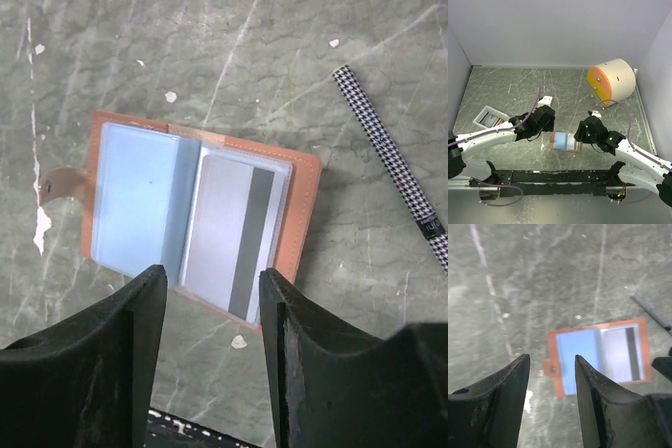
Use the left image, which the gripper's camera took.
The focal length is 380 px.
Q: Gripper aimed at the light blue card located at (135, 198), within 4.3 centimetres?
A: No.
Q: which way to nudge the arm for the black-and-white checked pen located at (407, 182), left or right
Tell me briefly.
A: Right, judging by the image.
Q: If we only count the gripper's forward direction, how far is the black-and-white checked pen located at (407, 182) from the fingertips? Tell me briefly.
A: Approx. 4.9 centimetres.
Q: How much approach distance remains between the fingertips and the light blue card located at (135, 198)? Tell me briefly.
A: 8.3 centimetres in the pointing direction.
